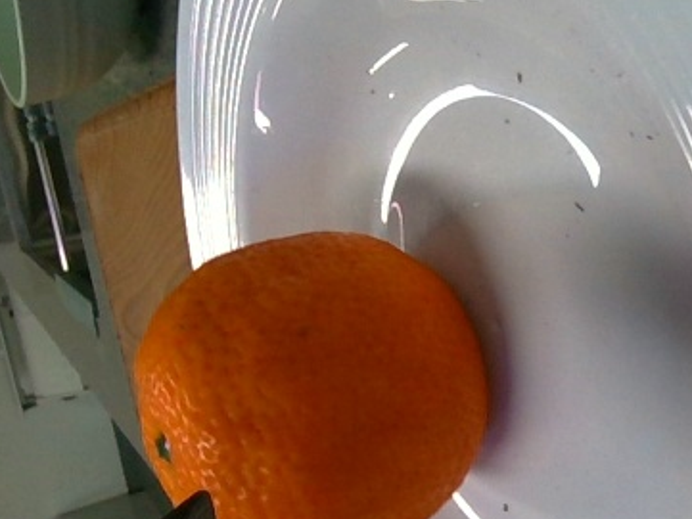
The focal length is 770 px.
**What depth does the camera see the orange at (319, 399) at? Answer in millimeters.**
Roughly 140 mm.

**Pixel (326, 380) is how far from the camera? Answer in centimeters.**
Roughly 14.1 cm.

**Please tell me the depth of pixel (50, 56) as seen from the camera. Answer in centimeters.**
Roughly 32.6 cm.

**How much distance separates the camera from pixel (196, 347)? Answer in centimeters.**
Roughly 14.6 cm.

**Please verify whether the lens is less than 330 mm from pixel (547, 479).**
Yes.

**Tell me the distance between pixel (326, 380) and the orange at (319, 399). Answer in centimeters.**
Roughly 0.4 cm.

